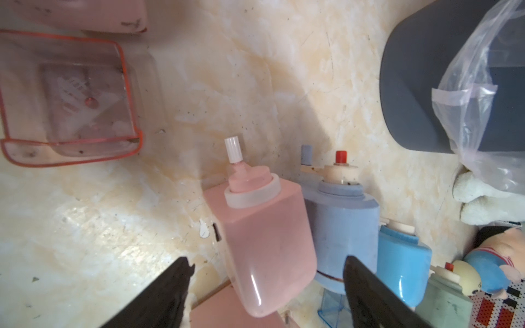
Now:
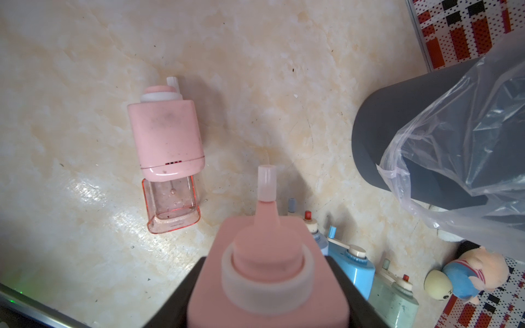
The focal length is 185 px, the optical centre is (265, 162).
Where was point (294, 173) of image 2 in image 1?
[307, 111]
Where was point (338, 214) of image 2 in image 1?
[363, 181]
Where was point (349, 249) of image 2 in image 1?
[390, 223]
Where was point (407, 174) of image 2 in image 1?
[490, 93]
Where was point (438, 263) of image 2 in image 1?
[459, 253]
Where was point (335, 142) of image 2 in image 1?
[360, 77]
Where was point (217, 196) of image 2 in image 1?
[185, 127]
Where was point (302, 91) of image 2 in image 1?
out of view
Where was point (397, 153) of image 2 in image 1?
[481, 55]
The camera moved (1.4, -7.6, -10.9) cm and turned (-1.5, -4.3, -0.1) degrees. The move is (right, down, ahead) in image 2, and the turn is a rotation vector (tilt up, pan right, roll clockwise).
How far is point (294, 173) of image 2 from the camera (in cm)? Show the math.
In image 1: (307, 111)
Lens distortion: small
With the camera's turn undone = (307, 111) rotated by (1.5, 4.3, 0.1) degrees = (322, 105)
Disparity in y = 105 - 173 = -68 px
Pixels from centre = 105 - 162 = -57 px
Depth = (focal length * move down - pixels from centre * move ahead) / disparity = (185 * (-7.6) - (-57) * (-10.9)) / (-68) = (-1406 - 621.3) / (-68) = -2027.3 / (-68) = 29.8 cm
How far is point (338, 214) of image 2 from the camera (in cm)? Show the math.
In image 1: (363, 181)
Lens distortion: small
With the camera's turn undone = (363, 181) rotated by (1.5, 4.3, 0.1) degrees = (381, 177)
Disparity in x = 381 - 338 = 43 px
Pixels from centre = 381 - 265 = 116 px
Depth = (focal length * move right - pixels from centre * move ahead) / disparity = (185 * 1.4 - 116 * (-10.9)) / 43 = (259 - (-1264.4)) / 43 = 1523.4 / 43 = 35.4 cm
